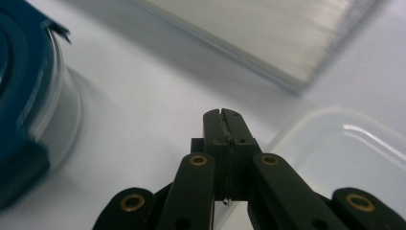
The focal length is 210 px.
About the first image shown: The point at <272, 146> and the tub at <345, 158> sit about 2.2 inches from each other.
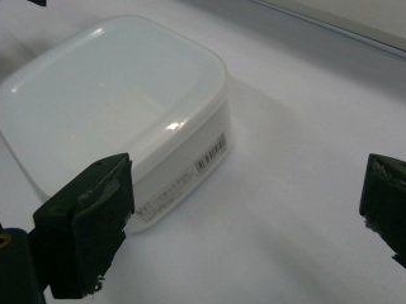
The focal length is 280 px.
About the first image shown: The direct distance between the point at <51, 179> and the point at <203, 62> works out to 6.0 inches.
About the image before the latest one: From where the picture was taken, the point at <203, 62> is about 7.7 inches away.
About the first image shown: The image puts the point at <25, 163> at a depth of 3.9 inches.
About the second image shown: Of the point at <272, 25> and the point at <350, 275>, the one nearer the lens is the point at <350, 275>.
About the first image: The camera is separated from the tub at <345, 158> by 6.2 inches.
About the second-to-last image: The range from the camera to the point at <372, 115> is 6.7 inches.
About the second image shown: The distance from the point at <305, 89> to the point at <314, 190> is 3.4 inches.
